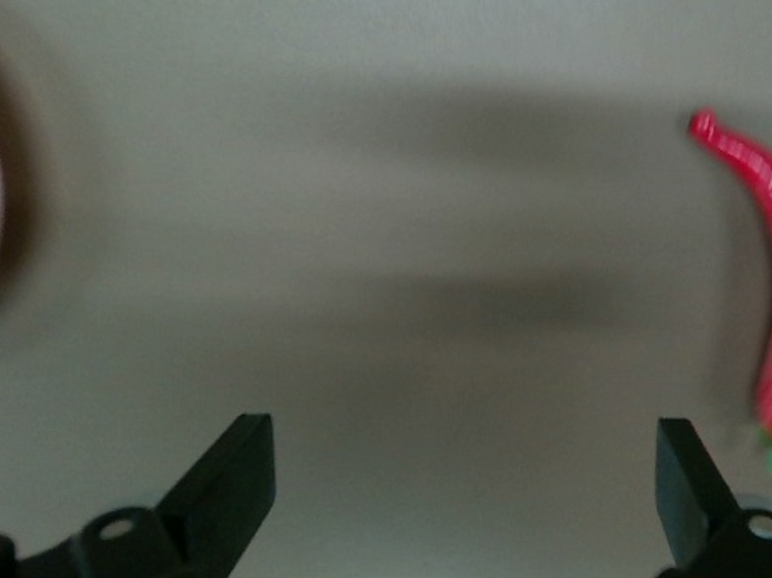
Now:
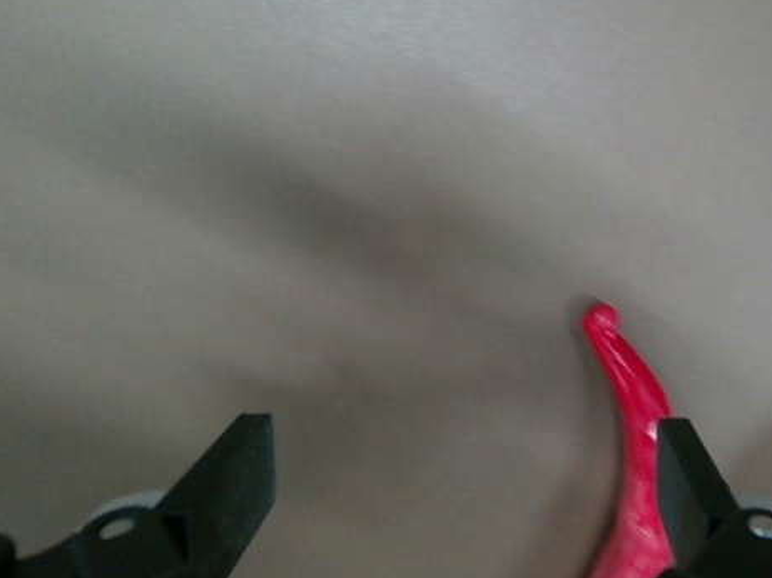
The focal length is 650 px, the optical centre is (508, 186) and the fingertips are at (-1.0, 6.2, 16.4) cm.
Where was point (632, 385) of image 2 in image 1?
[744, 162]
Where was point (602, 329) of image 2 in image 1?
[705, 129]
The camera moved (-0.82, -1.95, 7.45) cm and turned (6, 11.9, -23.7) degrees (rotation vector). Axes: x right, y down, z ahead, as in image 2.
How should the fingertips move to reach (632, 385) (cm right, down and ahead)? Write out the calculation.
In image 1: (744, 162)
Lens distortion: small
Without the rotation = (744, 162) rotated by (-6, -11.9, 23.7) degrees = (581, 294)
Parallax in y = 294 - 385 = -91 px
Pixels from centre = 294 - 186 = 108 px
Depth = (focal length * move down - pixels from centre * move ahead) / parallax = (650 * (-1.95) - 108 * 7.45) / (-91) = (-1267.5 - 804.6) / (-91) = -2072.1 / (-91) = 22.8 cm
Right of the camera = (x - centre x) * depth / focal length = (632 - 508) * 22.8 / 650 = 4.3 cm
Down from the camera = (y - centre y) * depth / focal length = (385 - 186) * 22.8 / 650 = 7.0 cm
From the fingertips = (right, down, depth) - fingertips = (4.3, 7.0, 22.8) - (-1.0, 6.2, 16.4) = (5.3, 0.8, 6.4) cm
Between the fingers? no
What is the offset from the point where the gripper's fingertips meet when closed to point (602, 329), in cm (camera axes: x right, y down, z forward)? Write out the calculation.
In image 1: (705, 129)
Lens distortion: small
Without the rotation = (705, 129) rotated by (-6, -11.9, 23.7) degrees = (560, 250)
Parallax in y = 250 - 329 = -79 px
Pixels from centre = 250 - 186 = 64 px
Depth = (focal length * move down - pixels from centre * move ahead) / parallax = (650 * (-1.95) - 64 * 7.45) / (-79) = (-1267.5 - 476.8) / (-79) = -1744.3 / (-79) = 22.1 cm
Right of the camera = (x - centre x) * depth / focal length = (602 - 508) * 22.1 / 650 = 3.2 cm
Down from the camera = (y - centre y) * depth / focal length = (329 - 186) * 22.1 / 650 = 4.9 cm
From the fingertips = (right, down, depth) - fingertips = (3.2, 4.9, 22.1) - (-1.0, 6.2, 16.4) = (4.2, -1.3, 5.7) cm
Between the fingers? no
